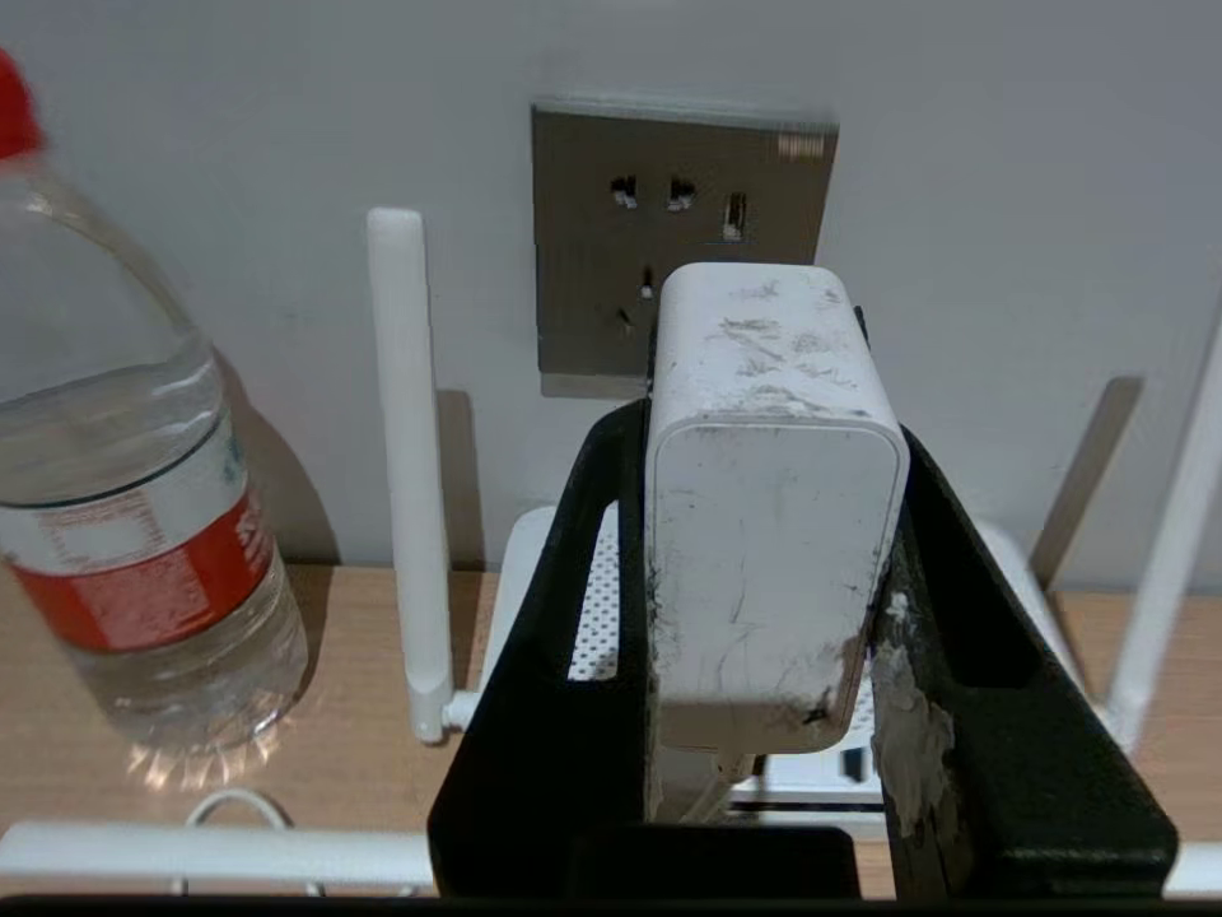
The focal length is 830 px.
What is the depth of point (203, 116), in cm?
23.1
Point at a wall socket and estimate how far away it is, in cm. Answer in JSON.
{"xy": [677, 243], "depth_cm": 24.8}
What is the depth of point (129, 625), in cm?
22.1
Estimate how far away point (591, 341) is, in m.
0.268
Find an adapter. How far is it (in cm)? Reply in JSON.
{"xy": [770, 483], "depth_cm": 8.9}
